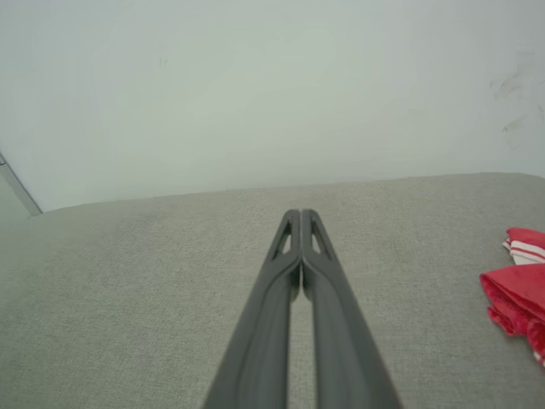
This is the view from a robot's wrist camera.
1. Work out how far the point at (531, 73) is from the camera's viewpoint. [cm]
Somewhere near 49.2 centimetres.
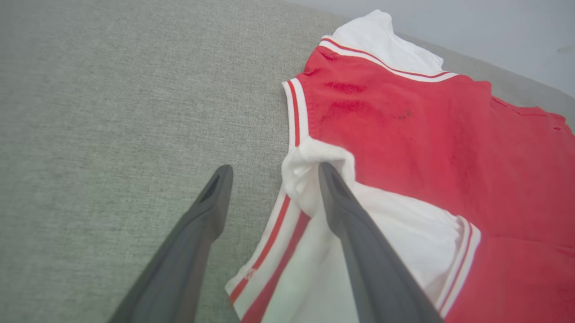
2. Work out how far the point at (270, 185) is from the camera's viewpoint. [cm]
Somewhere near 14.3 centimetres.
